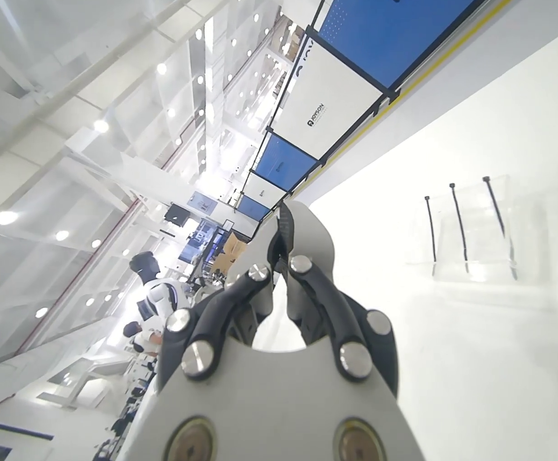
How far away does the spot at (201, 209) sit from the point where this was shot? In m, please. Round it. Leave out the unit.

5.16

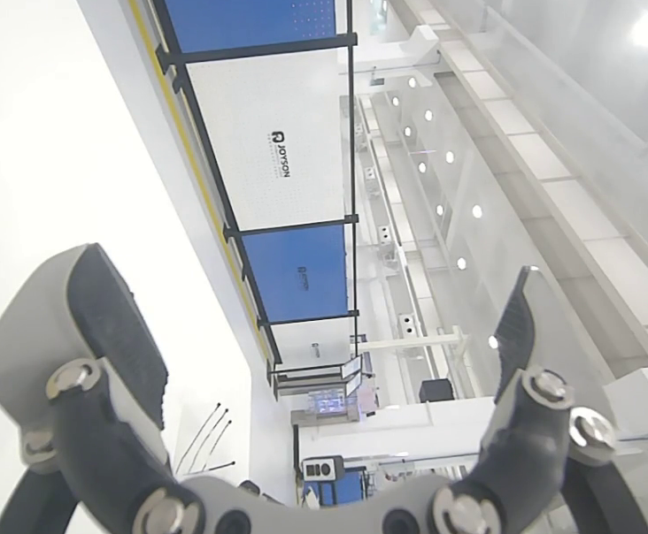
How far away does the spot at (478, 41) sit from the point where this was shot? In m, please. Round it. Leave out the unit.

4.80

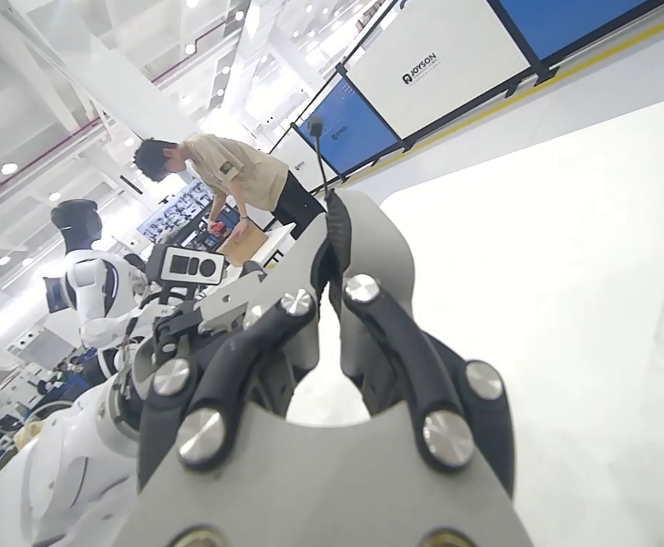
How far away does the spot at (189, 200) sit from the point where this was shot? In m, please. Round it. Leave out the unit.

3.92

